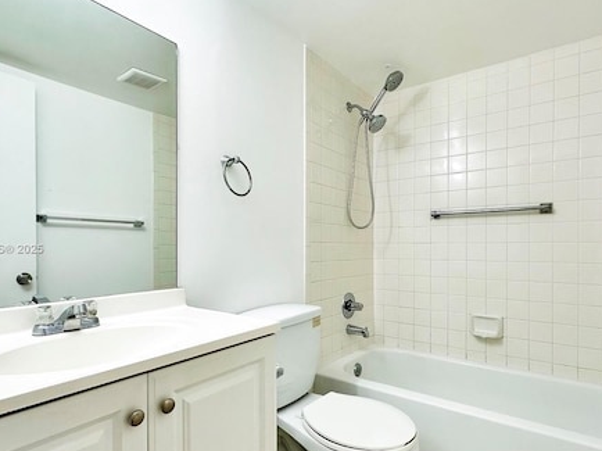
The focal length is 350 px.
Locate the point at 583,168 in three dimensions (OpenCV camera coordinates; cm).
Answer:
(145, -28, 180)

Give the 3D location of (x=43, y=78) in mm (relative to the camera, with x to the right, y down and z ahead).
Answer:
(-733, -412, 1062)

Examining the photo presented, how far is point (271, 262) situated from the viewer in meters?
1.68

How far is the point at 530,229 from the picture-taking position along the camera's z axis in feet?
6.28

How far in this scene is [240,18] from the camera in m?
1.62

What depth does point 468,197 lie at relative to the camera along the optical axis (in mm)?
2114

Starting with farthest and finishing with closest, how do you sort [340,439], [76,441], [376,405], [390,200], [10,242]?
[390,200], [376,405], [340,439], [10,242], [76,441]

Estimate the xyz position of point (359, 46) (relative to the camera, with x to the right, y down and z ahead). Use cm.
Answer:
(32, -93, 193)

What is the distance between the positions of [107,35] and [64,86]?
238 mm

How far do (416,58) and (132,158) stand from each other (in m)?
1.62

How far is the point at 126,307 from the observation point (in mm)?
1141

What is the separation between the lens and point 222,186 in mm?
1474

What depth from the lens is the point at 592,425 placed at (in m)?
1.61

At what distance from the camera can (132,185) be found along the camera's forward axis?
4.04 ft

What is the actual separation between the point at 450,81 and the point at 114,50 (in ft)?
6.07

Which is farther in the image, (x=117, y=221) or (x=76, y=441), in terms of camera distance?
(x=117, y=221)

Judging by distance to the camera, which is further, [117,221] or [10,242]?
[117,221]

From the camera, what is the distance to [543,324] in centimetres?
184

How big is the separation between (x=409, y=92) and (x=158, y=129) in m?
1.71

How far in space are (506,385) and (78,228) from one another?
2.15 m

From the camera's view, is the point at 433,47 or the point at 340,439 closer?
the point at 340,439

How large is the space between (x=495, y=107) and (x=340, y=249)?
1204 mm

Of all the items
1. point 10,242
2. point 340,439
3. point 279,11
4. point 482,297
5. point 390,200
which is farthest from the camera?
point 390,200
